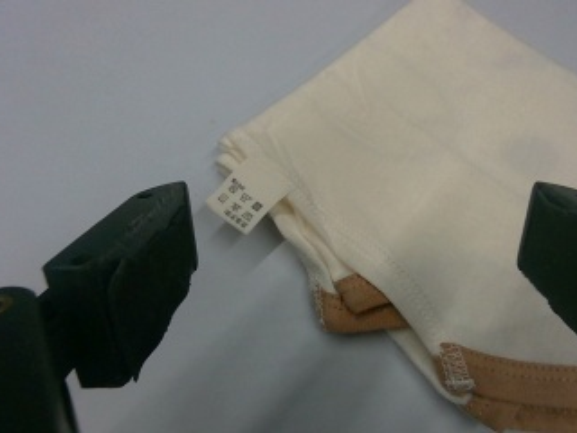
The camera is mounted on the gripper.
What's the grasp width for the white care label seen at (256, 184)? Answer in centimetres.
It's about 2.6 cm across.

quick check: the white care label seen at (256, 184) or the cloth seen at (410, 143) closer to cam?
The white care label is closer.

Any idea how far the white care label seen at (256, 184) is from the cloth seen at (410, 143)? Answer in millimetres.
Estimated: 66 mm.

